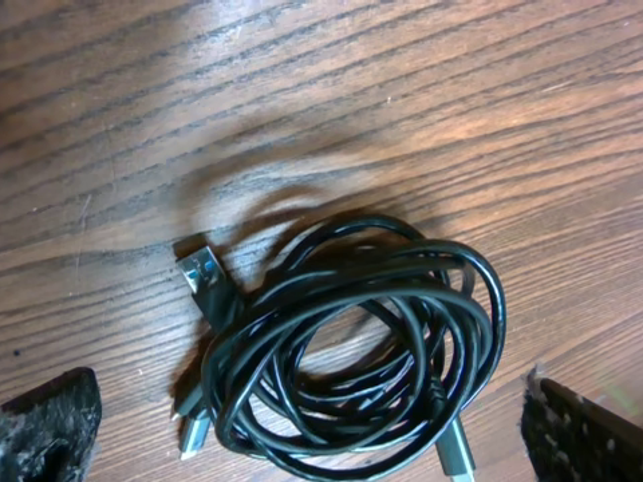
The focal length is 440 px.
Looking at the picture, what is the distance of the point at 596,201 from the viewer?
0.658 feet

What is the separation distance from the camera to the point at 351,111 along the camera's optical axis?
137 mm

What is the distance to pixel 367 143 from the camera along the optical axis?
145 mm

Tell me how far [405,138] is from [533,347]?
17.1cm

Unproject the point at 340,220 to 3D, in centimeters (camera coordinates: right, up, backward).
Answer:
(0.7, 0.7, -15.4)

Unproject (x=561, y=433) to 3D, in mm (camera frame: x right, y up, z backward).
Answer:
(45, -36, -81)

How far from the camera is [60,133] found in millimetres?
113

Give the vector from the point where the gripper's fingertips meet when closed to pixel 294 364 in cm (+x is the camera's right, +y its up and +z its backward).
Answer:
(-0.9, -1.4, -7.2)

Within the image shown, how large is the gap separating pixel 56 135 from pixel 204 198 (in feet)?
0.140

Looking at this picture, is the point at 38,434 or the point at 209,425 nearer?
the point at 38,434

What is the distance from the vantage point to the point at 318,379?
20.2cm

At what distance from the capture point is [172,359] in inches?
6.54

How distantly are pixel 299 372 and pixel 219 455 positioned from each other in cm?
6.1

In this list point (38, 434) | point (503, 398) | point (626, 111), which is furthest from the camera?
point (503, 398)

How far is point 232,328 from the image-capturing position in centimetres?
11.6

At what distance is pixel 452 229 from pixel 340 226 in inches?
2.13

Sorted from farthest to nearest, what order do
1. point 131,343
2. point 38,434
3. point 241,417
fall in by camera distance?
point 131,343
point 241,417
point 38,434

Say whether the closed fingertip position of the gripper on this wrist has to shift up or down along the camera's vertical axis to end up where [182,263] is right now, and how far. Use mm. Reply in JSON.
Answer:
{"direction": "up", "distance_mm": 27}

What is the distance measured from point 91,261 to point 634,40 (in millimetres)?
204

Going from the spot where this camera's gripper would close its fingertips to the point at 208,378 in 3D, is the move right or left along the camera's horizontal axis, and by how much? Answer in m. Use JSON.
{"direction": "left", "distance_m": 0.031}

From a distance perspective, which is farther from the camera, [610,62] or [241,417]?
[610,62]

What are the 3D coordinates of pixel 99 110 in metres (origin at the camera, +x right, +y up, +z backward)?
(-0.058, 0.034, -0.113)

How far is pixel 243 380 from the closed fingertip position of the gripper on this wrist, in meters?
0.030

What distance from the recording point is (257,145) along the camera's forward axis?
13.3 cm

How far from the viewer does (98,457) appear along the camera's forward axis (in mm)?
182

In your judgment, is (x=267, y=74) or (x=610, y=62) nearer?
(x=267, y=74)

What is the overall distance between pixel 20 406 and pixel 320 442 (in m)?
0.110
